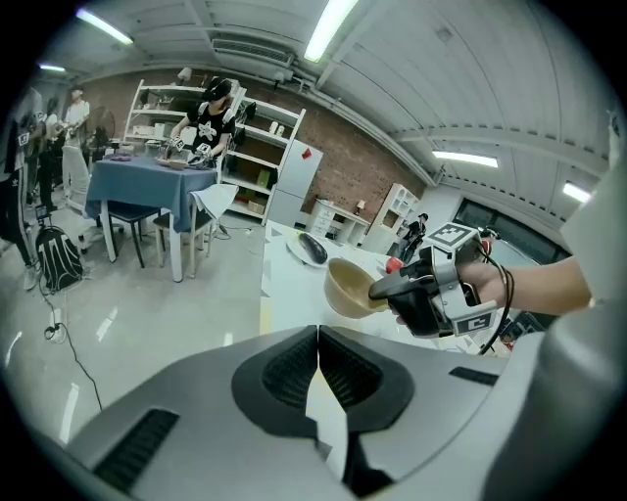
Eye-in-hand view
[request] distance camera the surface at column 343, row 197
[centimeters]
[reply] 315.8
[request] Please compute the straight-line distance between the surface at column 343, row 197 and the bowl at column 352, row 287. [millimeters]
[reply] 3224
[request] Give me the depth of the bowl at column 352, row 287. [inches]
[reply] 10.6
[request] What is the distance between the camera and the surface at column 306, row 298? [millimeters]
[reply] 272
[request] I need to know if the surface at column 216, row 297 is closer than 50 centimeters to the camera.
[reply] no
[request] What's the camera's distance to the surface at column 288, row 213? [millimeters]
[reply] 2481
